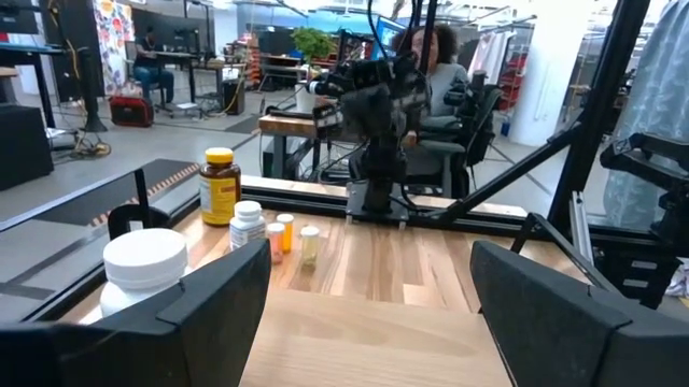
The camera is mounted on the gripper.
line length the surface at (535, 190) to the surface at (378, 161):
11 ft.
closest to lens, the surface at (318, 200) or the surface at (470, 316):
The surface at (470, 316).
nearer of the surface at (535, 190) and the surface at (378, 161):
The surface at (378, 161).
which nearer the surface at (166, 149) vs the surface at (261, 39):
The surface at (166, 149).
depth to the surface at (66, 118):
14 ft.
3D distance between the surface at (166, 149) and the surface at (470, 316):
14 ft.
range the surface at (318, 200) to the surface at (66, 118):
16 ft.
